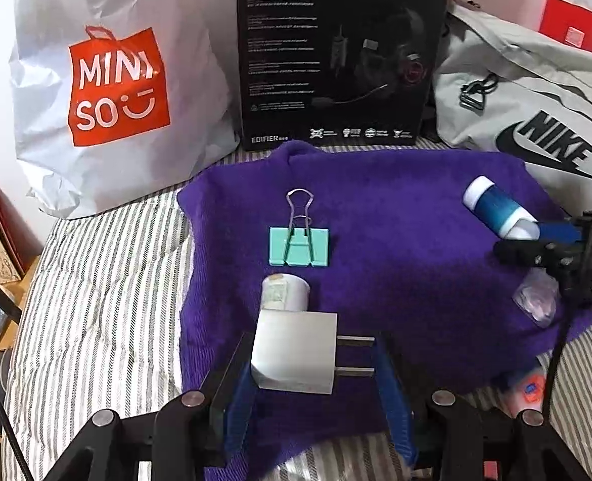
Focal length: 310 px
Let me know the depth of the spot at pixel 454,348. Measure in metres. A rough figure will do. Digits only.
0.17
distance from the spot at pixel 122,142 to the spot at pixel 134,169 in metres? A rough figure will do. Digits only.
0.03
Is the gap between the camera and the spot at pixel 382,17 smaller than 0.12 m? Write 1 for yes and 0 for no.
0
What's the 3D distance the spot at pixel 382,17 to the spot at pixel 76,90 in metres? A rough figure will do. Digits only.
0.27
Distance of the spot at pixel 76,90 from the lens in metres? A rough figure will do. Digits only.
0.17
